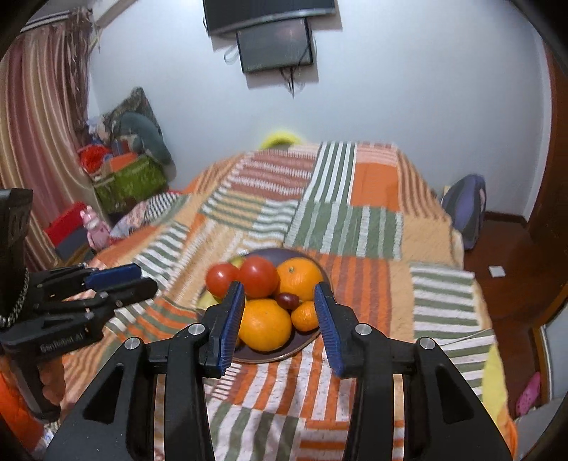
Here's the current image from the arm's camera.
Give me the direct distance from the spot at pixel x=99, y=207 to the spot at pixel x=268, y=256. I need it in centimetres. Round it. around 160cm
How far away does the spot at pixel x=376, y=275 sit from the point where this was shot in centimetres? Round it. around 30cm
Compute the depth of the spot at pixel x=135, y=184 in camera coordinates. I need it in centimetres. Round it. around 131cm
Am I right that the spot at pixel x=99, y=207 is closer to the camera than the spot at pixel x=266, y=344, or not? no
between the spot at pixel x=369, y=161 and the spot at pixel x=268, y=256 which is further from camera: the spot at pixel x=369, y=161
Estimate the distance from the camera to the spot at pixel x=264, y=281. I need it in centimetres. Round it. around 25cm
